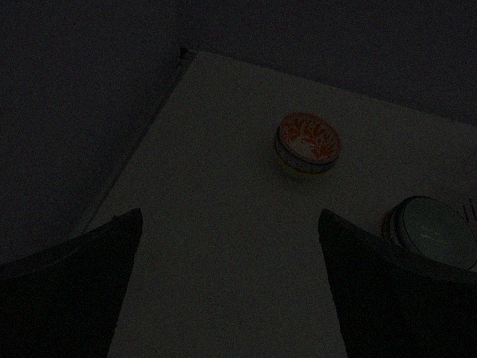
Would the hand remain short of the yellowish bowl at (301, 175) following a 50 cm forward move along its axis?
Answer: no
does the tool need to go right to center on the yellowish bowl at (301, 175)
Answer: yes
